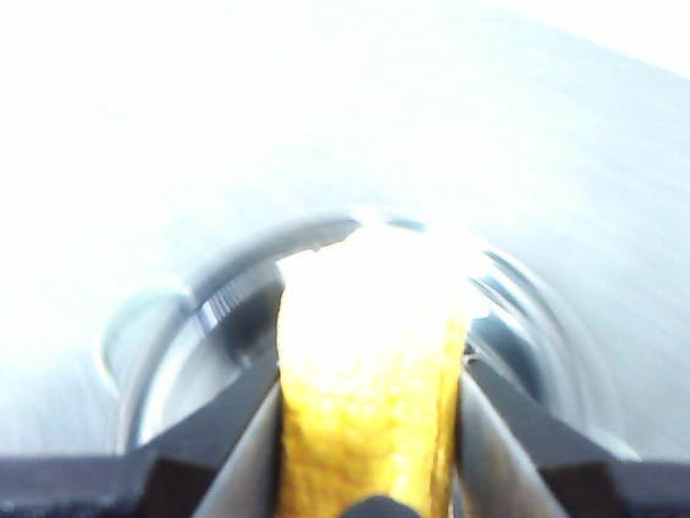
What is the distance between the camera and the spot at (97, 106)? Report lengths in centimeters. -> 60.6
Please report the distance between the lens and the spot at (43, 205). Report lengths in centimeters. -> 53.7
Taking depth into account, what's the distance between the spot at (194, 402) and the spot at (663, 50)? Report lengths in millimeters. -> 551
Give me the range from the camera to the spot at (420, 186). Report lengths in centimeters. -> 50.0
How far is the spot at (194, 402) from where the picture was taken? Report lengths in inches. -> 12.3
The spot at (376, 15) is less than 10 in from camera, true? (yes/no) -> no
